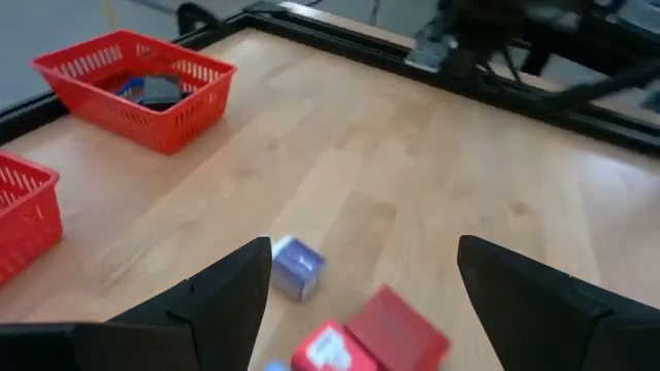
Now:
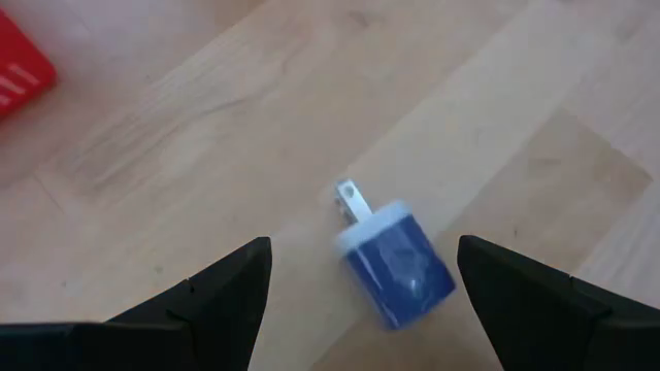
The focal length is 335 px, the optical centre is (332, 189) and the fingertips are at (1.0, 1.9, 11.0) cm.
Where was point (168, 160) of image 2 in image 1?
[152, 263]
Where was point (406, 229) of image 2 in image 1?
[295, 242]
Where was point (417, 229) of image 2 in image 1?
[300, 242]
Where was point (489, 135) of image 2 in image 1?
[322, 210]
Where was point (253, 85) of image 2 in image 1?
[194, 214]
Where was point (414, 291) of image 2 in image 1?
[307, 266]
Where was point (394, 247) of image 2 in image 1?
[293, 250]
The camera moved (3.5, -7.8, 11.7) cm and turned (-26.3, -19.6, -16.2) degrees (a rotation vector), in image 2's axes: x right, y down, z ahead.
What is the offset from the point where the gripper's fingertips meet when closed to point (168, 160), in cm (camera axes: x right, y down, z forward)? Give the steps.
Same point in image 1: (152, 263)
Lens distortion: small
Without the rotation = (152, 263) rotated by (26.3, 19.6, 16.2) degrees = (287, 73)
Shift in x = 287 - 168 = 119 px
Pixels from centre = 287 - 332 = -45 px
Depth = (focal length × move right - pixels from centre × move ahead) / shift = (335 × 3.5 - (-45) × 11.7) / 119 = (1172.5 - (-526.5)) / 119 = 1699 / 119 = 14.3 cm
Right of the camera = (x - centre x) × depth / focal length = (168 - 332) × 14.3 / 335 = -7.0 cm
Down from the camera = (y - centre y) × depth / focal length = (160 - 189) × 14.3 / 335 = -1.2 cm
From the fingertips = (right, down, depth) - fingertips = (-7.0, -1.2, 14.3) - (1.0, 1.9, 11.0) = (-8.0, -3.1, 3.3) cm
Would closing now pinch that exact spot? no
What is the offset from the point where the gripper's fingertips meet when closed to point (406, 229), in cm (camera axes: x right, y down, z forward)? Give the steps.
Same point in image 1: (295, 242)
Lens distortion: small
Without the rotation = (295, 242) rotated by (26.3, 19.6, 16.2) degrees = (421, 89)
Shift in y = 89 - 229 = -140 px
Pixels from centre = 89 - 189 = -100 px
Depth = (focal length × move down - pixels from centre × move ahead) / shift = (335 × (-7.8) - (-100) × 11.7) / (-140) = (-2613 - (-1170)) / (-140) = -1443 / (-140) = 10.3 cm
Right of the camera = (x - centre x) × depth / focal length = (406 - 332) × 10.3 / 335 = 2.3 cm
Down from the camera = (y - centre y) × depth / focal length = (229 - 189) × 10.3 / 335 = 1.2 cm
From the fingertips = (right, down, depth) - fingertips = (2.3, 1.2, 10.3) - (1.0, 1.9, 11.0) = (1.3, -0.7, -0.7) cm
Would closing now pinch that exact spot? yes
